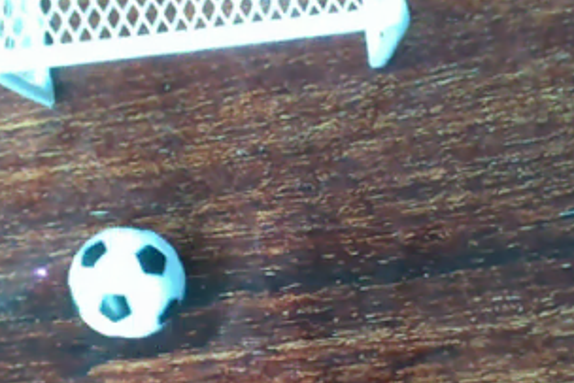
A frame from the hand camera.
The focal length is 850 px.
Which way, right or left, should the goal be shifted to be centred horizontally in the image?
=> right
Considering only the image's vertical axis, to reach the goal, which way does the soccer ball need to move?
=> up
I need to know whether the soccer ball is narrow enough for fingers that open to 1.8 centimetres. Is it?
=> no
